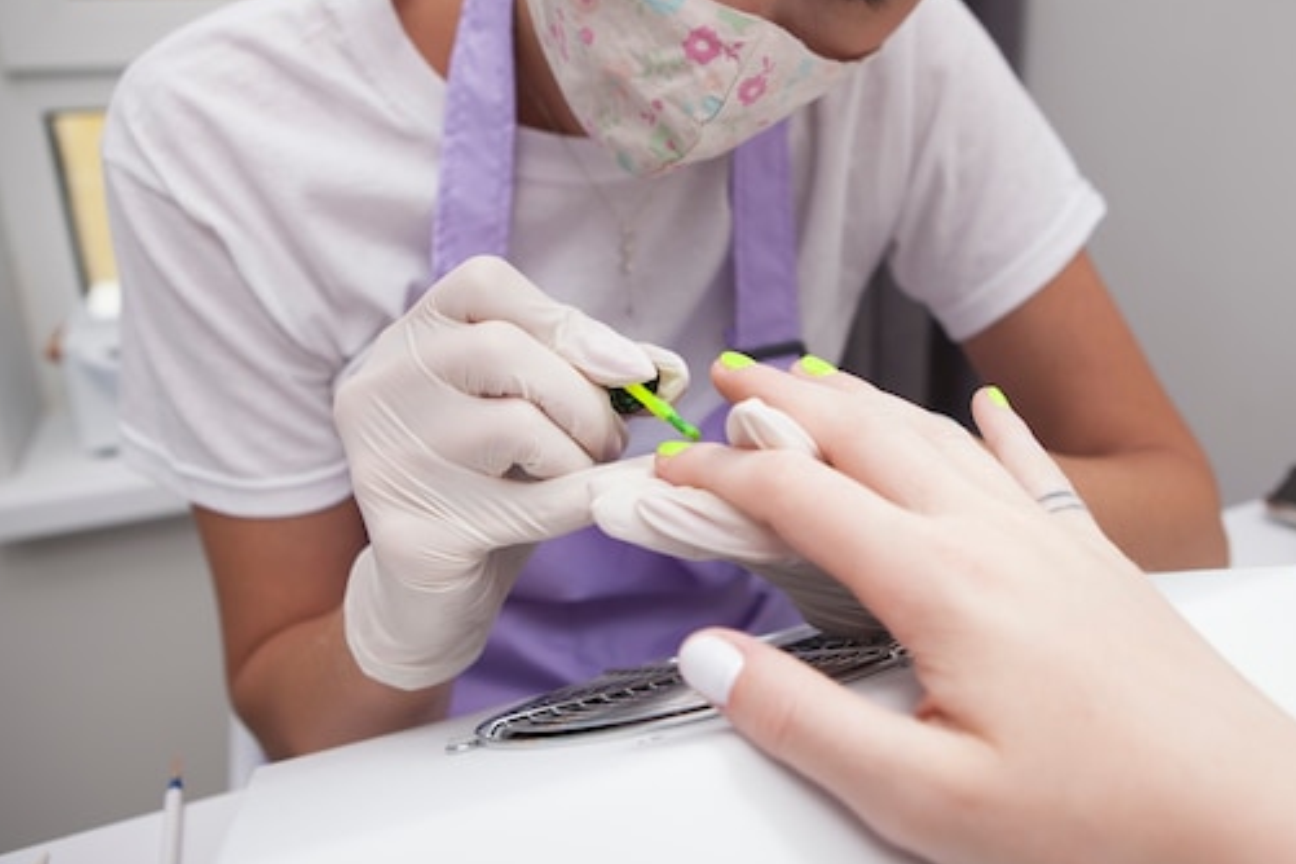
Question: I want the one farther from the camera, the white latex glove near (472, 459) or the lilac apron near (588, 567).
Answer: The lilac apron.

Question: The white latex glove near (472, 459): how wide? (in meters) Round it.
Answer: 0.09 meters.

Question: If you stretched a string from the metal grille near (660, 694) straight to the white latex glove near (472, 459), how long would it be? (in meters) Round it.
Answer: 0.10 meters.

